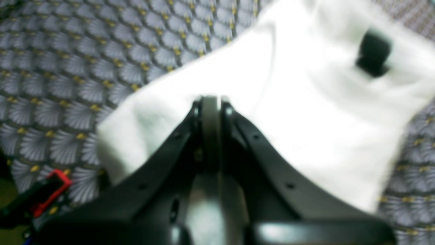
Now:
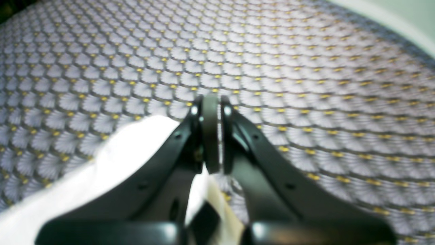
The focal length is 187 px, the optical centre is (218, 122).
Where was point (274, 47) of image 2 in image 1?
out of view
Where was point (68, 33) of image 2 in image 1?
out of view
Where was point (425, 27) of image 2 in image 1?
out of view
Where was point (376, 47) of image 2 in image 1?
out of view
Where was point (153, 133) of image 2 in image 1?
[277, 21]
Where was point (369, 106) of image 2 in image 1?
out of view
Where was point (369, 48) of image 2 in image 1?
out of view
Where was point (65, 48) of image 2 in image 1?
out of view
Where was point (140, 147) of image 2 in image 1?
[270, 31]
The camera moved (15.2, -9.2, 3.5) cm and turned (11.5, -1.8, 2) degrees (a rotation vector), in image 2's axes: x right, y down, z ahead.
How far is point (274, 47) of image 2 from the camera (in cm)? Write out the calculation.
Same point in image 1: out of view, so can't triangulate
Estimated depth: about 31.2 cm
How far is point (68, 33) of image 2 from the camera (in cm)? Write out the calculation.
Same point in image 1: out of view, so can't triangulate
Estimated depth: about 32.1 cm
